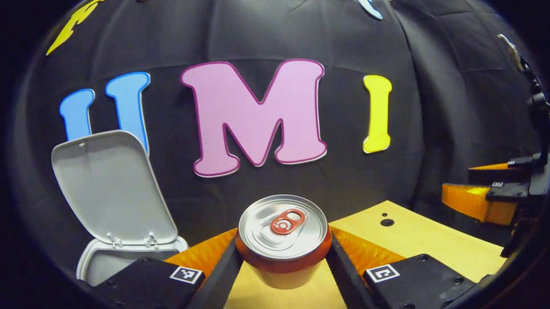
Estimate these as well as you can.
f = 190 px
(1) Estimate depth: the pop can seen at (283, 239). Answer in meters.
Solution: 0.10 meters
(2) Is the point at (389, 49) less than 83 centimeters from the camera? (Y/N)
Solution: Y
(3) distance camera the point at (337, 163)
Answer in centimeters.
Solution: 54 centimeters
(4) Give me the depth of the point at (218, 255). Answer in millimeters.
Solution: 96 millimeters
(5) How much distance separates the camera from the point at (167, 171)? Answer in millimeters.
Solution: 409 millimeters
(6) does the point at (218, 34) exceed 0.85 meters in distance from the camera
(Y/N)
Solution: N
